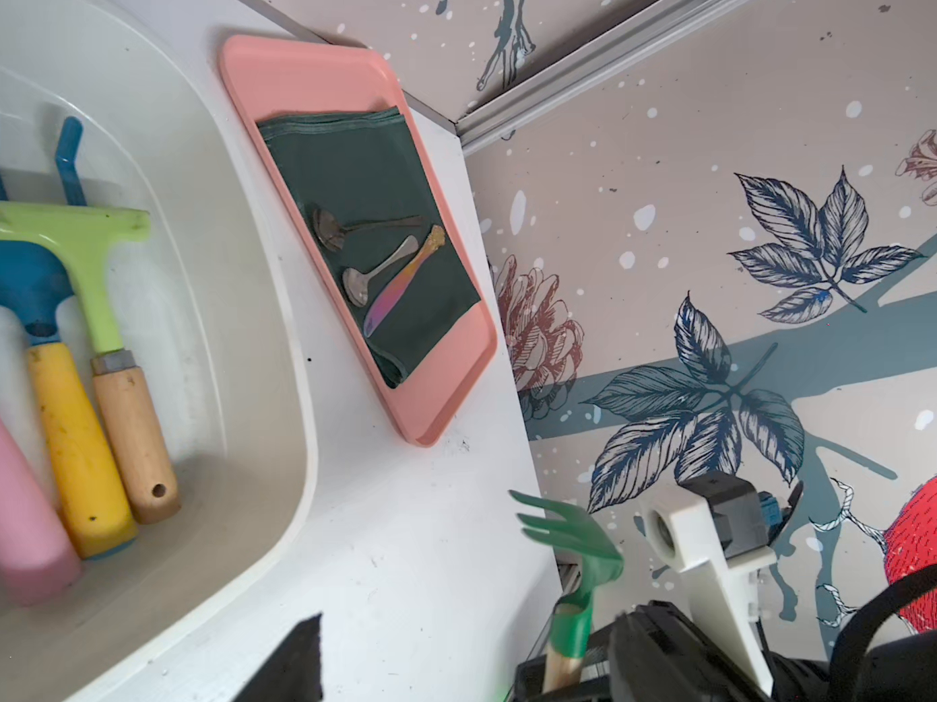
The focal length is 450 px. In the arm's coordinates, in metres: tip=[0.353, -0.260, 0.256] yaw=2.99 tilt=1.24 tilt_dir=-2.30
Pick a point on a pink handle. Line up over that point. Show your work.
Pink handle: pixel (23, 532)
Going straight down, the gripper lands at: (53, 622)
Error right in the image ≈ -0.023 m
Error up in the image ≈ 0.034 m
Image right, in the arm's axes = (cos(yaw), sin(yaw)) = (cos(2.99), sin(2.99)) = (-0.989, 0.151)
Image up, in the arm's axes = (-sin(yaw), cos(yaw)) = (-0.151, -0.989)
Move = error right × image right + error up × image up = -0.023 × (-0.989, 0.151) + 0.034 × (-0.151, -0.989) = (0.018, -0.037) m
Goal = tip + move = (0.353, -0.260) + (0.018, -0.037) = (0.371, -0.297) m
Distance to move = √(0.018² + (-0.037)²) = 0.041 m
Lined up to begin with (within 0.02 m)? 0.041 ≥ 0.02, so no
